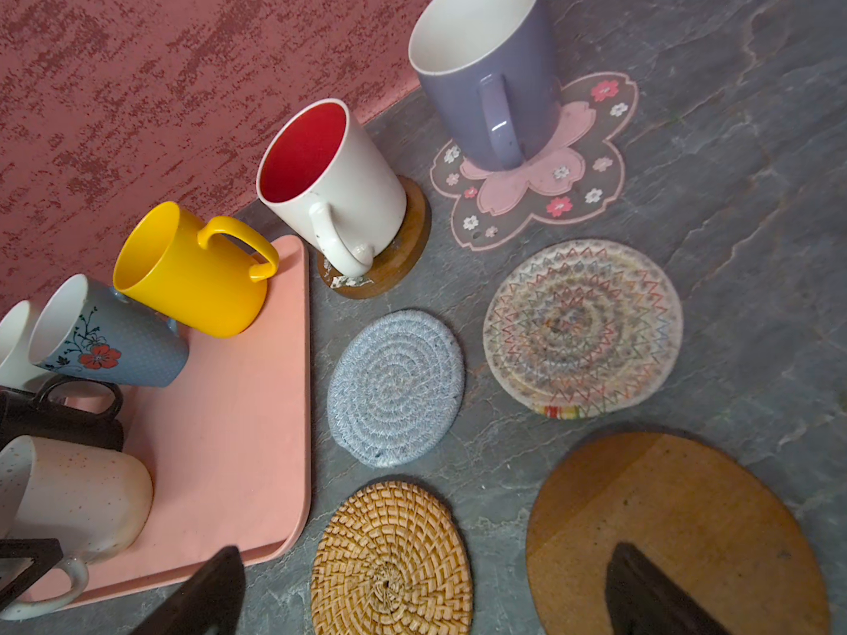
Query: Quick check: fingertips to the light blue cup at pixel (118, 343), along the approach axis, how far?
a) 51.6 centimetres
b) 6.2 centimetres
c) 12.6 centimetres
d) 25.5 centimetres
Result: d
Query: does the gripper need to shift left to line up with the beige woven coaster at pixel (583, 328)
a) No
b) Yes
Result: a
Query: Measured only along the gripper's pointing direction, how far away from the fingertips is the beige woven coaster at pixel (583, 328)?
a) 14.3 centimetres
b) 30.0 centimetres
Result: a
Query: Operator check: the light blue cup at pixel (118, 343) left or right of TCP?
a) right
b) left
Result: b
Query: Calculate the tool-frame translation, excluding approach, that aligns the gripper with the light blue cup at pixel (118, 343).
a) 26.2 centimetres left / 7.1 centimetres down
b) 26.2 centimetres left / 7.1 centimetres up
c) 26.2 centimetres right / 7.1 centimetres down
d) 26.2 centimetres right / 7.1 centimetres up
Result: a
